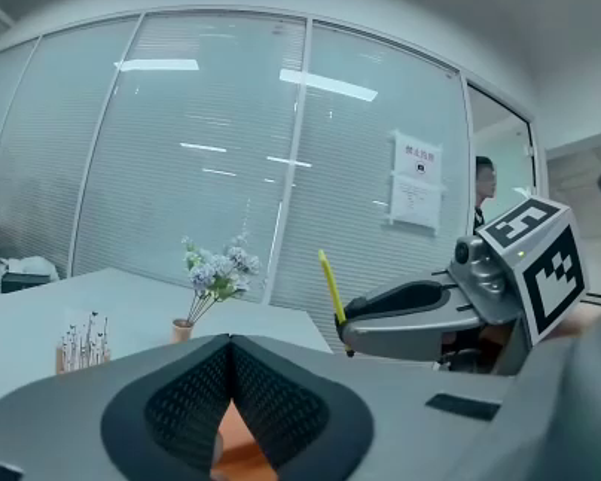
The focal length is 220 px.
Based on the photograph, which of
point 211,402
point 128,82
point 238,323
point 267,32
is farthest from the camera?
point 267,32

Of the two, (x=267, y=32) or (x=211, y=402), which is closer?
(x=211, y=402)

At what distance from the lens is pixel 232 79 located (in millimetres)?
1001

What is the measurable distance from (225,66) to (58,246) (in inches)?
57.87

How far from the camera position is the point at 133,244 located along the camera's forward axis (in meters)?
0.932

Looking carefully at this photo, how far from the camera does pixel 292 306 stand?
1.113m

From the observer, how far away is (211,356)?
0.276ft

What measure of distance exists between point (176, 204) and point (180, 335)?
796 mm

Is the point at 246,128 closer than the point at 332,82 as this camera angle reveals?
Yes

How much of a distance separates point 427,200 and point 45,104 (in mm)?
2564

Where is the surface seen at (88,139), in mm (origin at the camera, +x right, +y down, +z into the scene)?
(-1187, -584, 833)

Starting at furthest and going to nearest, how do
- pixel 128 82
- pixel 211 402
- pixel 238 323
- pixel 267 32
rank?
1. pixel 267 32
2. pixel 128 82
3. pixel 238 323
4. pixel 211 402

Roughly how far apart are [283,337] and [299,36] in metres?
1.575

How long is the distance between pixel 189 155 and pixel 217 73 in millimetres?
514

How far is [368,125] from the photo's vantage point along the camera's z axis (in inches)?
45.89

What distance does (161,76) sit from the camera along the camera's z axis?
0.912 meters

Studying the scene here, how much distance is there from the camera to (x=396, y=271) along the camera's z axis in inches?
48.28

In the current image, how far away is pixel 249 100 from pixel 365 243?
3.130 feet

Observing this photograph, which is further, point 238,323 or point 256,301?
point 256,301

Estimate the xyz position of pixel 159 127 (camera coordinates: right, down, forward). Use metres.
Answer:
(-0.714, -0.603, 0.932)

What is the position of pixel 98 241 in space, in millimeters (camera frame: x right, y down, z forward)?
(-1056, 32, 886)

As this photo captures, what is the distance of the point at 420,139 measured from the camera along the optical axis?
4.058ft

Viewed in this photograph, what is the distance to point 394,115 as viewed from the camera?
3.939 ft
